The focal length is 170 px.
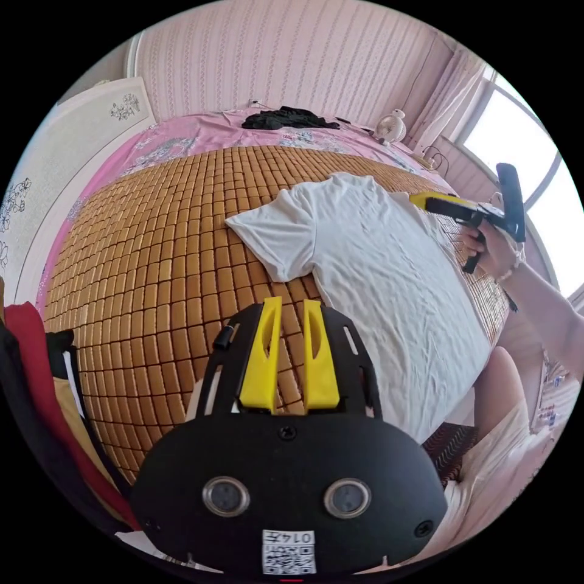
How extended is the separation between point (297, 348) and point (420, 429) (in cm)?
29.0

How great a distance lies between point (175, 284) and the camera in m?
0.249

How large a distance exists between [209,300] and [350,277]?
24.7 cm

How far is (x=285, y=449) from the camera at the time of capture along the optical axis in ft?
0.133

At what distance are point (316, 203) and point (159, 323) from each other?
41.0 cm

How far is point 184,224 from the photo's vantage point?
0.299 m

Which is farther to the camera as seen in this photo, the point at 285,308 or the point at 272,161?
the point at 272,161

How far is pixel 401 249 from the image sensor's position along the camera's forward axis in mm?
378

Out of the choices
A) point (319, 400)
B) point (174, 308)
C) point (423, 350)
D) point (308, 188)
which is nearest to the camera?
point (319, 400)

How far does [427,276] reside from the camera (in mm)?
361

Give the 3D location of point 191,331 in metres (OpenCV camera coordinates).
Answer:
(-0.155, 0.049, 0.225)

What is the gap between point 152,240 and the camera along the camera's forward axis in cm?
27.3

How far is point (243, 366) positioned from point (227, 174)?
0.526m

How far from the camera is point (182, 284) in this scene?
252 millimetres

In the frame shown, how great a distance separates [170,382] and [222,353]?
0.207 m

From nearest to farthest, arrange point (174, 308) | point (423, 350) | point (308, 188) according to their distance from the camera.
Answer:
point (174, 308), point (423, 350), point (308, 188)

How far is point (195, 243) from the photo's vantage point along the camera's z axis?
286mm

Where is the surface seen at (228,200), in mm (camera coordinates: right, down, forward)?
(-154, -227, 341)

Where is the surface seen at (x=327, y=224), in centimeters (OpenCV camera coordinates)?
(7.2, -16.4, 35.4)

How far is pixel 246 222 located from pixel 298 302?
0.635ft

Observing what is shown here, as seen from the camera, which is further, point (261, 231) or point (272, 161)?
point (272, 161)

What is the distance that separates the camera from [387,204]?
459mm

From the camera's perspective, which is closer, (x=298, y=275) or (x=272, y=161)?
(x=298, y=275)
